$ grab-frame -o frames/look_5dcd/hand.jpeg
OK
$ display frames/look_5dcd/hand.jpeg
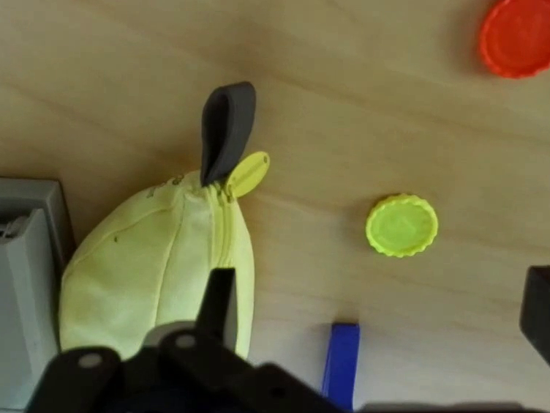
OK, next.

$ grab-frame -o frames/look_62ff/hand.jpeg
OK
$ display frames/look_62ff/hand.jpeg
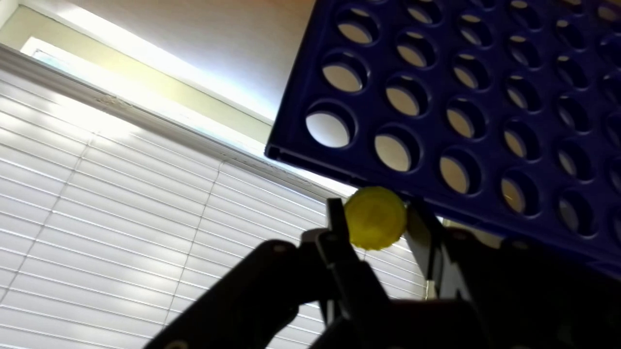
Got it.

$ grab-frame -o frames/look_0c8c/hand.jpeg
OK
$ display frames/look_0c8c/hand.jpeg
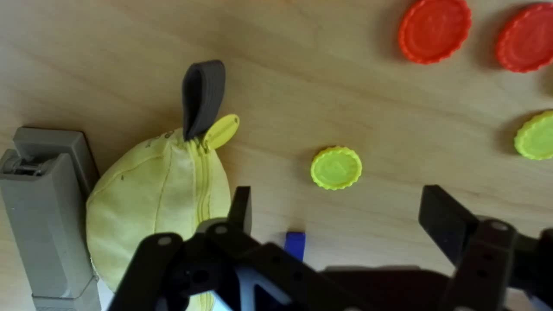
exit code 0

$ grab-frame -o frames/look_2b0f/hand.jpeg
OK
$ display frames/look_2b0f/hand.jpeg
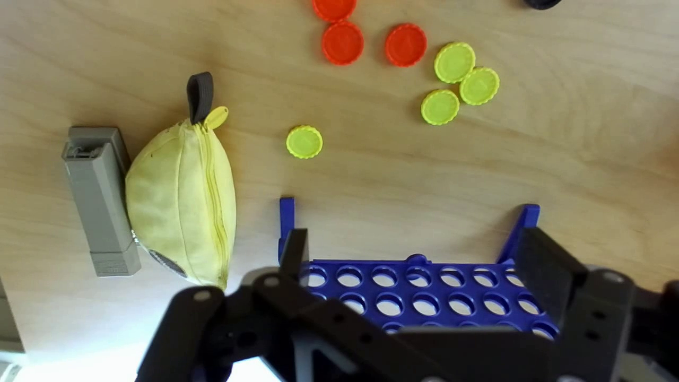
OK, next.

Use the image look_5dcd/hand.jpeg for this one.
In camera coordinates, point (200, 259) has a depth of 0.219 m.
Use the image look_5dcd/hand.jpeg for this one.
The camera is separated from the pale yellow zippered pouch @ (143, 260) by 0.224 m.
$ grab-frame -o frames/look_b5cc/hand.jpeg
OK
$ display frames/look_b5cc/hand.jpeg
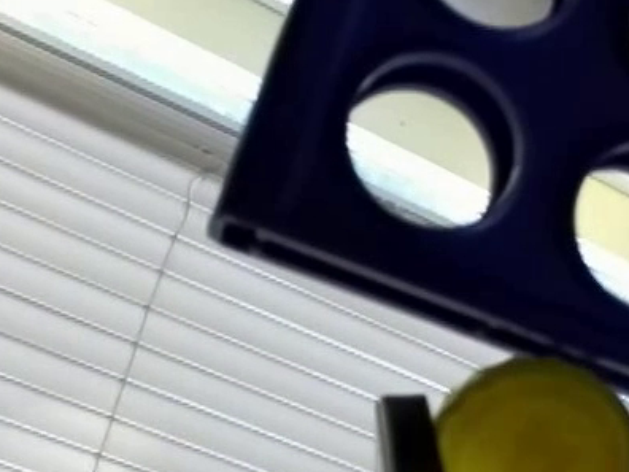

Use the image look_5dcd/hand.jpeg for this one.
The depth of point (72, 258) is 0.269 m.
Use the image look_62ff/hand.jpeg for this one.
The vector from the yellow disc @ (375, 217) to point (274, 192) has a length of 0.512 m.
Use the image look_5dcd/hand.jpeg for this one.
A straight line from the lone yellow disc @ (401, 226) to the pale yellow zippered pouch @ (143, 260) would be 0.115 m long.
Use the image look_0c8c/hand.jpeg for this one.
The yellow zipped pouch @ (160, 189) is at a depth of 0.171 m.
